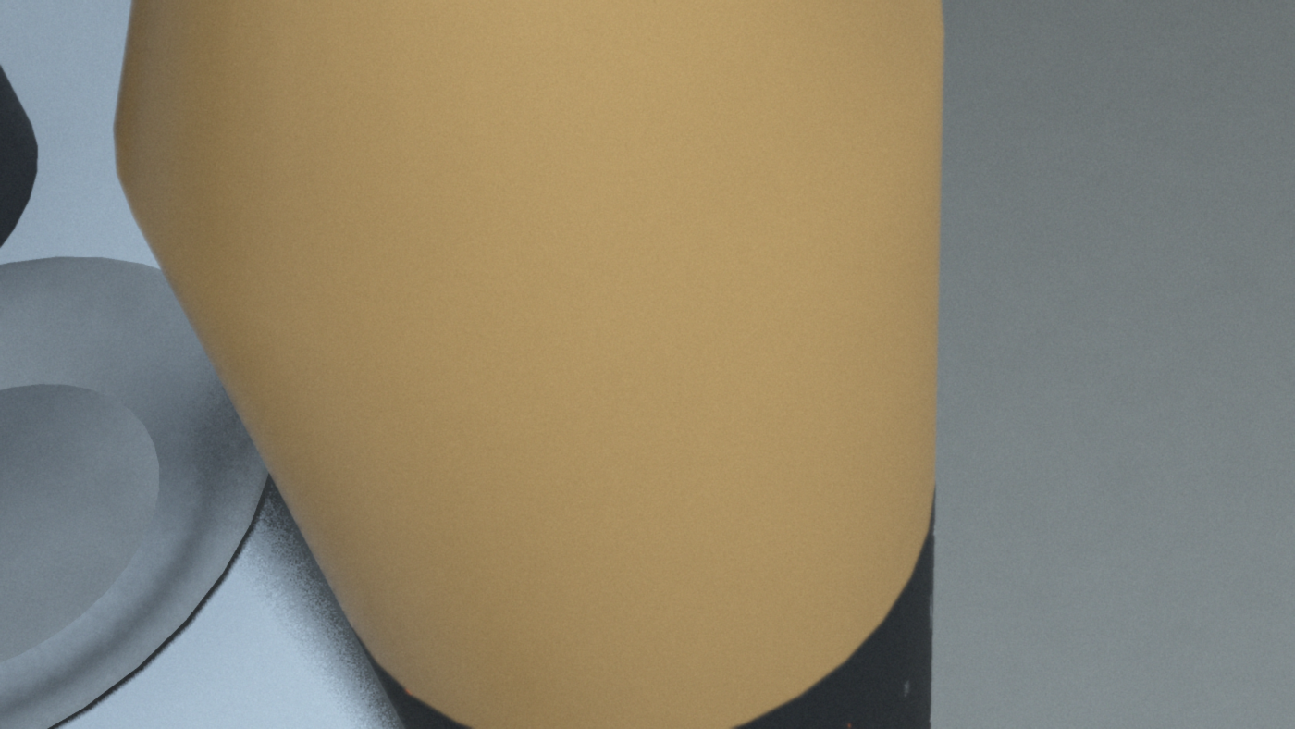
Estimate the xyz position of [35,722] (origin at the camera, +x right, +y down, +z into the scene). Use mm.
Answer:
(-146, 86, 365)

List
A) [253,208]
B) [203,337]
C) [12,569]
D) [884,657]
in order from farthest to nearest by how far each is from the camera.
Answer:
[12,569], [884,657], [203,337], [253,208]

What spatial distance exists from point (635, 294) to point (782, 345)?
1.9 centimetres

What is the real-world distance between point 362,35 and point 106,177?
436 mm

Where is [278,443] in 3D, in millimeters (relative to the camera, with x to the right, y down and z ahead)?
(-39, 8, 162)

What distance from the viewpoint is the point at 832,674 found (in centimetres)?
19.5

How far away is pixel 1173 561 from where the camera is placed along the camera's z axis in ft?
3.821

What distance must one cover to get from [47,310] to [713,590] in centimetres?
35.7

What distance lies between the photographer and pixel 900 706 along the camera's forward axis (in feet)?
0.732

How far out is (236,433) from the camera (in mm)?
421

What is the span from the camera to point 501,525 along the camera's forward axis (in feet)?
0.506

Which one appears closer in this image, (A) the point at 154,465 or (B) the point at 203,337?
(B) the point at 203,337

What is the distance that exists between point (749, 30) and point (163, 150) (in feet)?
0.183

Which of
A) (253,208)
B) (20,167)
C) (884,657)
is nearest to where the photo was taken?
(253,208)

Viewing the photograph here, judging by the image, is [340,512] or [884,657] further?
[884,657]

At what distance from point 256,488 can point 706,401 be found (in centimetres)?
28.1

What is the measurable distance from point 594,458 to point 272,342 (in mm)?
32

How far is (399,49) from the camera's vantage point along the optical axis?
0.124 m

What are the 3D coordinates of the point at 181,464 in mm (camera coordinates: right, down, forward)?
(-130, 28, 427)

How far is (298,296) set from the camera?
0.136 m

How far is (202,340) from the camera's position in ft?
0.529

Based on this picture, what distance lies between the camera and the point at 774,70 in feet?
0.434
